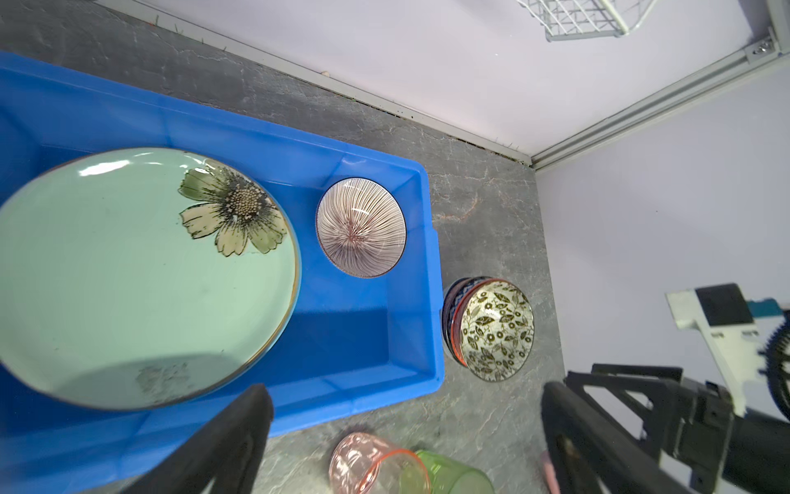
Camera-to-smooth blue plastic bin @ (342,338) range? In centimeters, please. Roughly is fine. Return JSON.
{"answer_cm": 34}

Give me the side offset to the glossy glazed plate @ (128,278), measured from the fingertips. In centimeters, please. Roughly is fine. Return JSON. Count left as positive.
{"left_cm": 22}

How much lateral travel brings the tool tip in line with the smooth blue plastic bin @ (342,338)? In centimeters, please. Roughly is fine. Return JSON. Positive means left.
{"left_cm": 7}

